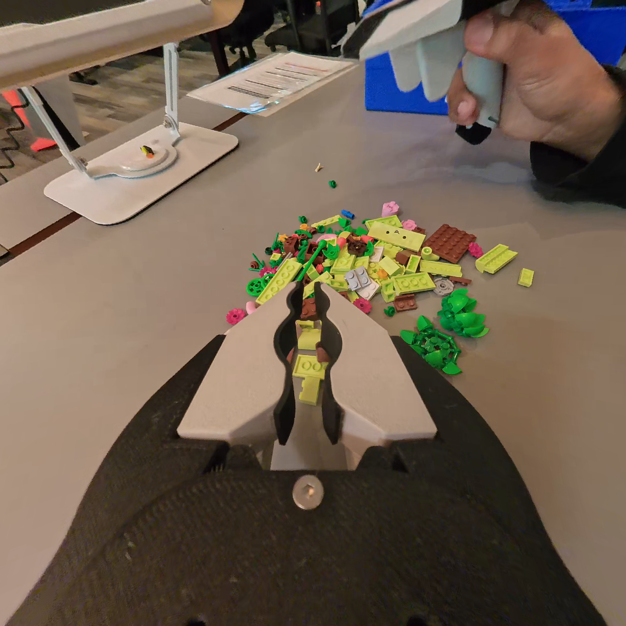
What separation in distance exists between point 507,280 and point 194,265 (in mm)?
275

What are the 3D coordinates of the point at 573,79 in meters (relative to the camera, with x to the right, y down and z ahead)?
(0.199, -0.179, 0.200)

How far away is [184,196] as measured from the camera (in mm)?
315

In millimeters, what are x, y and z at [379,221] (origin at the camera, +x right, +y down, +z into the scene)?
(64, -88, 254)

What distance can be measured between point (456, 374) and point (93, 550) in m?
0.186

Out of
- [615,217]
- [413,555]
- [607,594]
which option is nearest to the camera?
[413,555]

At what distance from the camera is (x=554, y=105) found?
0.213 meters

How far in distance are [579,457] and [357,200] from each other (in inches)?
10.52

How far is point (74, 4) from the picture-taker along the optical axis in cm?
20.1

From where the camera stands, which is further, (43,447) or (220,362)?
(43,447)

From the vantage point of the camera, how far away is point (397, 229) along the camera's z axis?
23.7 centimetres

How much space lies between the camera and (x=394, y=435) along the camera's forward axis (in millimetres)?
64

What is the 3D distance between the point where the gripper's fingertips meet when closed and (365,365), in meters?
0.078

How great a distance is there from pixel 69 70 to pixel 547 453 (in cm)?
43.9

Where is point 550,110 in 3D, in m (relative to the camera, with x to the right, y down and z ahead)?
(0.196, -0.167, 0.216)

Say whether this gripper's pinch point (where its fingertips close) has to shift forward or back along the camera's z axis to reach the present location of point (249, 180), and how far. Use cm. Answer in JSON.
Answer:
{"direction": "forward", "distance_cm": 17.3}

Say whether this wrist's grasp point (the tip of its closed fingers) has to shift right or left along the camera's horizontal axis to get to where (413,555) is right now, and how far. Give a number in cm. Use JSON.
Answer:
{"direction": "right", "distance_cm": 1.6}

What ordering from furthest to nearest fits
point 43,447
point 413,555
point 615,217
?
1. point 615,217
2. point 43,447
3. point 413,555

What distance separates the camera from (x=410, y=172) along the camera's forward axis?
31.1 centimetres

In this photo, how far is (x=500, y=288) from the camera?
0.212 m

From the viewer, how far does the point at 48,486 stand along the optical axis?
0.508ft

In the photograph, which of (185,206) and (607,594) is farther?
(185,206)

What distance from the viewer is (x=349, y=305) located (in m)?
0.114

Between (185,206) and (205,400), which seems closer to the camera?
(205,400)

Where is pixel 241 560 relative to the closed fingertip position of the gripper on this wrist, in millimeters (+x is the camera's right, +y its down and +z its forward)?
(-11, 54, -111)

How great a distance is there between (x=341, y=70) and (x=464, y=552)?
0.715 m

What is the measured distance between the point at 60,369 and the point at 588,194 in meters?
0.510
